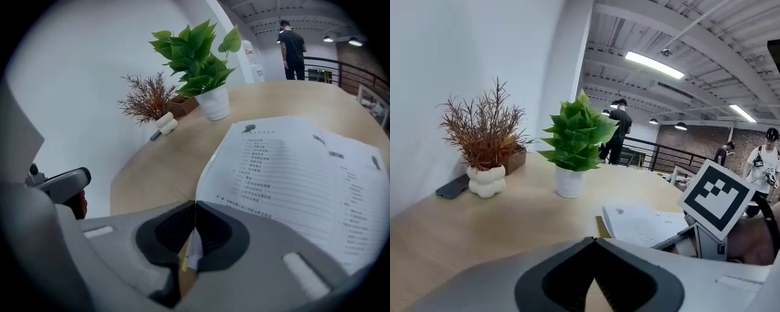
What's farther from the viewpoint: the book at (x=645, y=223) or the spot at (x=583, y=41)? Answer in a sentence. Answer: In terms of distance to the camera, between the book at (x=645, y=223) and the spot at (x=583, y=41) the larger belongs to the spot at (x=583, y=41).
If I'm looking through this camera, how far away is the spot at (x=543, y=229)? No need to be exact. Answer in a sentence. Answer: In camera coordinates, the spot at (x=543, y=229) has a depth of 265 millimeters.
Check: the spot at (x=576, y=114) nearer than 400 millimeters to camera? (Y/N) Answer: Y.
